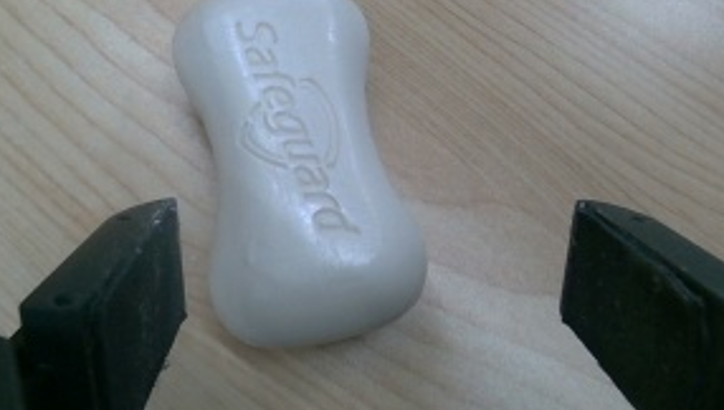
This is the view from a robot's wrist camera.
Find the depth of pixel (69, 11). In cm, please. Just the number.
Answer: 15.9
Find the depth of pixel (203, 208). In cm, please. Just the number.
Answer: 14.7
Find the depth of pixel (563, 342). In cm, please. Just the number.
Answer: 14.8
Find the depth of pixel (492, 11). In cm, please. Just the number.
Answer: 17.4
